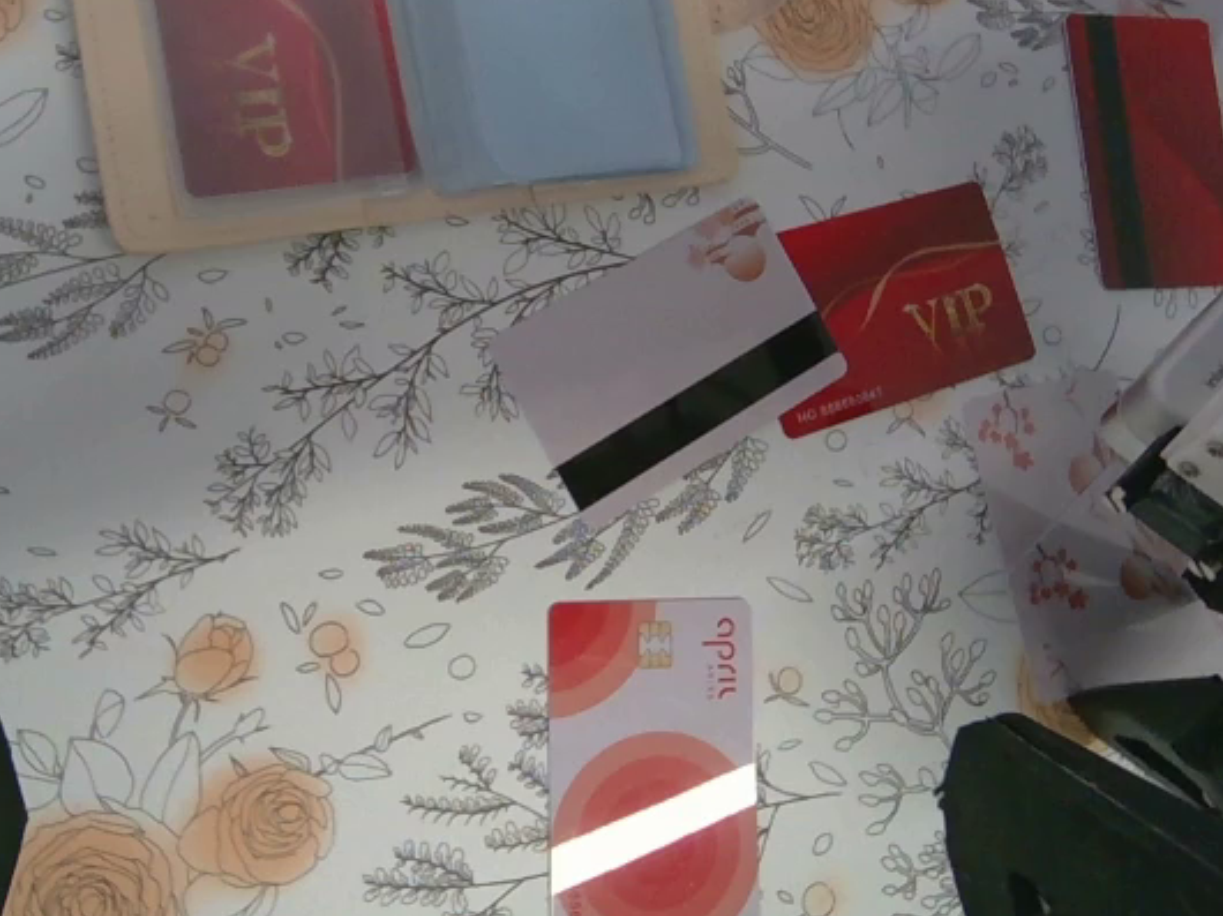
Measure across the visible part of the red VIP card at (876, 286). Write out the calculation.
Actual span ~ 5.3 cm
Endpoints: (853, 215), (912, 397)
Span in the image = sqrt((912 - 853)**2 + (397 - 215)**2) = 191 px
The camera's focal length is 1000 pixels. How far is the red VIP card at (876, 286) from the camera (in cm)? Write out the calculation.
Depth = focal length * actual span / span in the image = 1000 * 5.3 / 191 = 27.7 cm
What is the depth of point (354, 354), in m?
0.239
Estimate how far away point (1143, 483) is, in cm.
20.2
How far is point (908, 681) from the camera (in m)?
0.263
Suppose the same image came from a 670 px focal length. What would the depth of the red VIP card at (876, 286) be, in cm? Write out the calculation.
Depth = focal length * actual span / span in the image = 670 * 5.3 / 191 = 18.6 cm
